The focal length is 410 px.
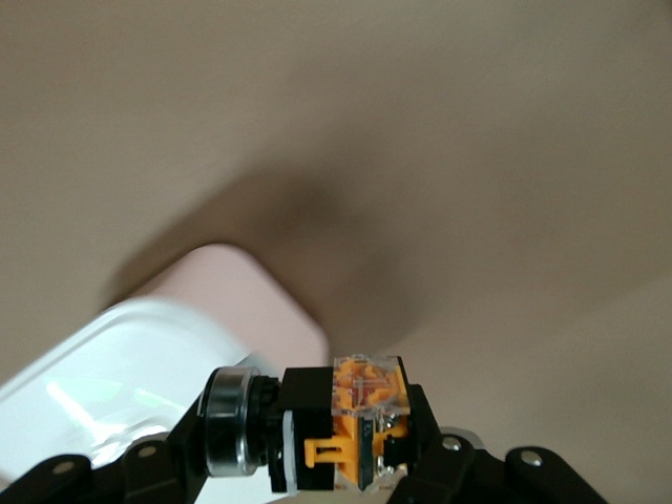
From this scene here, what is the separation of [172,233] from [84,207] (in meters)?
0.09

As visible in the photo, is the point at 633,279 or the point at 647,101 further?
the point at 633,279

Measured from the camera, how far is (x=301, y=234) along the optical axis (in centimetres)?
40.3

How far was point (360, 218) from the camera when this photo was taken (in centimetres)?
38.8

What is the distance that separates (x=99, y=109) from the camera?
0.36m

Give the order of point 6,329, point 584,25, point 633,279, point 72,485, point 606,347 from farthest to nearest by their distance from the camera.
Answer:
point 6,329, point 606,347, point 633,279, point 584,25, point 72,485

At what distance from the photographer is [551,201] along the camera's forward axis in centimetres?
35.9

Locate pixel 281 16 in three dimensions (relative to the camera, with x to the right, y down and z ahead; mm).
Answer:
(-43, -181, 307)

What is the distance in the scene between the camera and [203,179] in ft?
1.26

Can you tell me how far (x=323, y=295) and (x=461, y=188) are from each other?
0.590 feet

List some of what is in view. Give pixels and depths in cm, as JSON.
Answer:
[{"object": "orange switch", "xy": [341, 426], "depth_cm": 12.0}, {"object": "box lid", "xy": [158, 345], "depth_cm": 28.2}]

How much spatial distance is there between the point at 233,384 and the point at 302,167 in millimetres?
267

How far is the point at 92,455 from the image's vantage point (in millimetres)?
371

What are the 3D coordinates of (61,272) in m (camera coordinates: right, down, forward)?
(-0.315, 0.021, 0.458)

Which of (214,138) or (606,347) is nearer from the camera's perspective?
(214,138)

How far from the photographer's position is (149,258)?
1.438ft

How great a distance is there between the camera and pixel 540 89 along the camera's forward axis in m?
0.32
